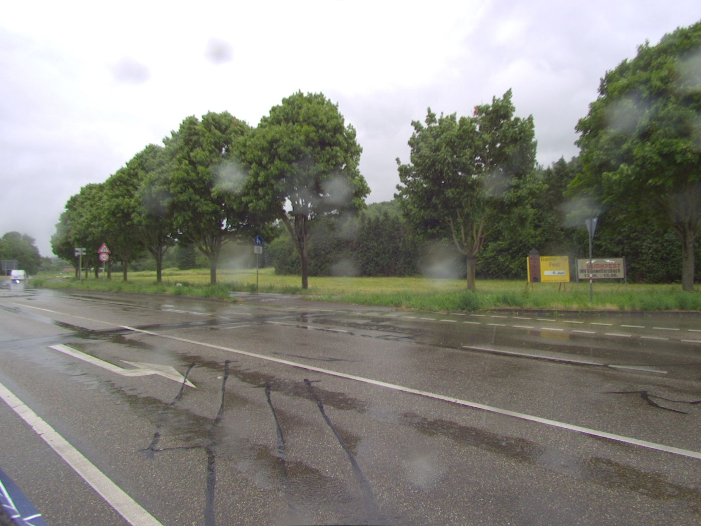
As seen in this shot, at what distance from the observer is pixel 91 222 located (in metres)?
41.9

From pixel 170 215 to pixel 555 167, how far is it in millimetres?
37368

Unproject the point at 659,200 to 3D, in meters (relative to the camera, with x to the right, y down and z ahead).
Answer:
(16.55, -3.28, 23.70)

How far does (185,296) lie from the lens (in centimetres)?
2221

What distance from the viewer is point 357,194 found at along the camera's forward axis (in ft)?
77.6

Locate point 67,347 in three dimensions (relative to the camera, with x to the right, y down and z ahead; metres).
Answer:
(-5.37, 1.56, 8.21)

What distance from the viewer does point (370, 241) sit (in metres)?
61.6

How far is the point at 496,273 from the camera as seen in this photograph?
47129 millimetres

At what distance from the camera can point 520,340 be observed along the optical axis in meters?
15.0

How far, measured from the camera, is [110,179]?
43.6 metres

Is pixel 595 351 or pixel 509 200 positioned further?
pixel 509 200

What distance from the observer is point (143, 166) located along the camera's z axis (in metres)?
36.7

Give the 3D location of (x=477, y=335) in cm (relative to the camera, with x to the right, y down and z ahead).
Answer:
(441, 242, 1526)

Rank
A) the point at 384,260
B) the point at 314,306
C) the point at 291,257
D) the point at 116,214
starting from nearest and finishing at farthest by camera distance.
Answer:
the point at 314,306
the point at 116,214
the point at 384,260
the point at 291,257

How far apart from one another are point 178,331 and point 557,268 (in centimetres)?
1916

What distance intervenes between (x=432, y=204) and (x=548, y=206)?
2959 centimetres

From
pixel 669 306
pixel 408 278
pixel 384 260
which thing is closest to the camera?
pixel 669 306

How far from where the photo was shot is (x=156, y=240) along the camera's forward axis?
3692cm

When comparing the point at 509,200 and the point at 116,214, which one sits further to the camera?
the point at 116,214

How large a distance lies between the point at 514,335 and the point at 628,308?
3.58 m

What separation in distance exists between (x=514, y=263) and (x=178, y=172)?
32.5 metres

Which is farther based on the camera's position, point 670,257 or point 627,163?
point 670,257

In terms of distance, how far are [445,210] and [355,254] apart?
41.1 metres
